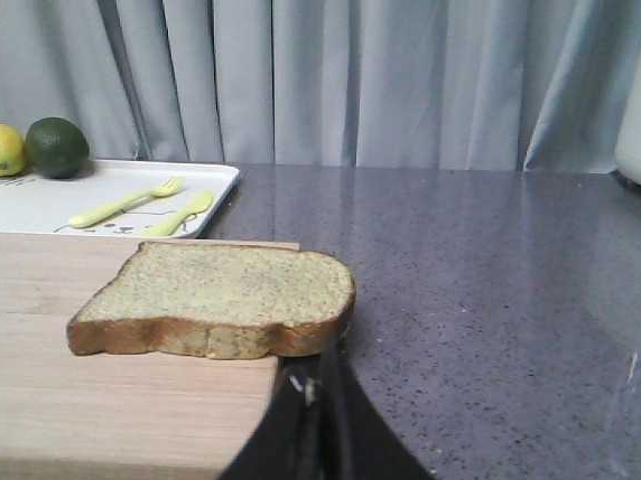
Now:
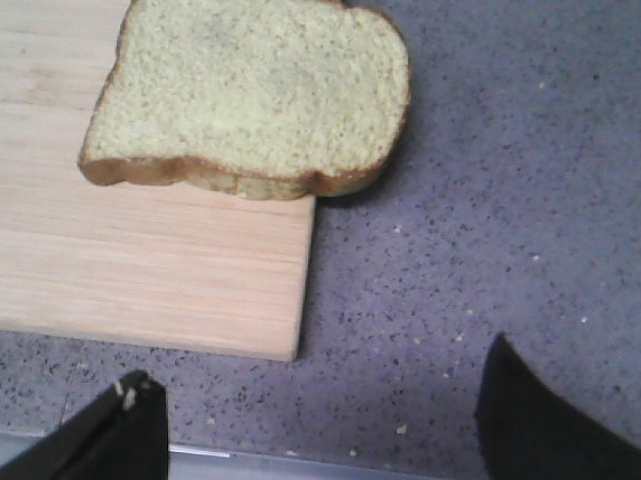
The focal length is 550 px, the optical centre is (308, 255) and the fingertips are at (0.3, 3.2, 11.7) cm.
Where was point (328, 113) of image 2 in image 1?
[288, 295]
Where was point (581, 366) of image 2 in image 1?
out of view
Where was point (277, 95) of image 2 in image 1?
[246, 287]
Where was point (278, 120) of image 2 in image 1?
[246, 299]
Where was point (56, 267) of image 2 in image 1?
[19, 408]
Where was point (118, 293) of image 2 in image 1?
[75, 425]
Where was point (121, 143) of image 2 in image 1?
[110, 313]
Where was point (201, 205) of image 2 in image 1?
[172, 364]
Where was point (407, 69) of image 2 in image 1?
[349, 277]
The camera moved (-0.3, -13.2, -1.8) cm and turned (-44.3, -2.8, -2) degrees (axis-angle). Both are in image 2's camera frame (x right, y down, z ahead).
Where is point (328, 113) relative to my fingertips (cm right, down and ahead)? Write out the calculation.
Same point in image 1: (288, 295)
Lens distortion: small
Without the rotation = (288, 295) rotated by (44.3, 2.8, 2) degrees = (322, -209)
Shift in y = -209 - 113 = -322 px
Pixels from centre = -209 - 255 = -464 px
Depth = (focal length * move down - pixels from centre * move ahead) / shift = (550 * (-13.2) - (-464) * (-1.8)) / (-322) = (-7260 - 835.2) / (-322) = -8095.2 / (-322) = 25.1 cm
Right of the camera = (x - centre x) * depth / focal length = (328 - 308) * 25.1 / 550 = 0.9 cm
Down from the camera = (y - centre y) * depth / focal length = (113 - 255) * 25.1 / 550 = -6.5 cm
Offset = (right, down, depth) - fingertips = (0.9, -6.5, 25.1) - (0.3, 3.2, 11.7) = (0.6, -9.7, 13.4) cm
Between the fingers? no
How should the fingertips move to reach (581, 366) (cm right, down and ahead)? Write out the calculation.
Same point in image 1: out of view, so can't triangulate
Depth by eye: about 24.2 cm
Right of the camera = (x - centre x) * depth / focal length = (581 - 308) * 24.2 / 550 = 12.0 cm
Down from the camera = (y - centre y) * depth / focal length = (366 - 255) * 24.2 / 550 = 4.9 cm
Offset = (right, down, depth) - fingertips = (12.0, 4.9, 24.2) - (0.3, 3.2, 11.7) = (11.7, 1.7, 12.5) cm
Between the fingers? no
